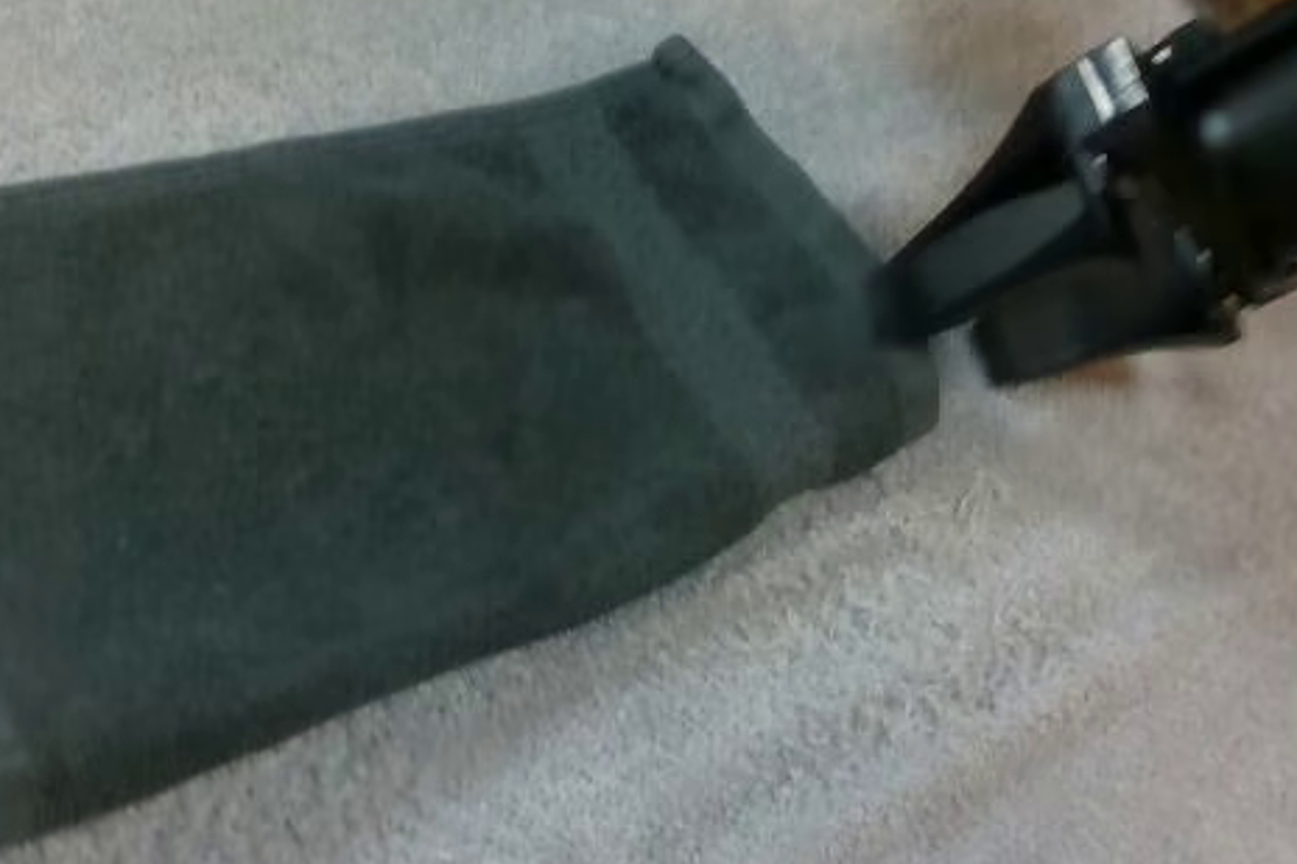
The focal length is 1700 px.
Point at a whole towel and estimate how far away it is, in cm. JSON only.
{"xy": [152, 468], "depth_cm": 36.8}
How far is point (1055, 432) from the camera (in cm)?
50.0
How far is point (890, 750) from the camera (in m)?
0.428
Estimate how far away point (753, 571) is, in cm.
43.1
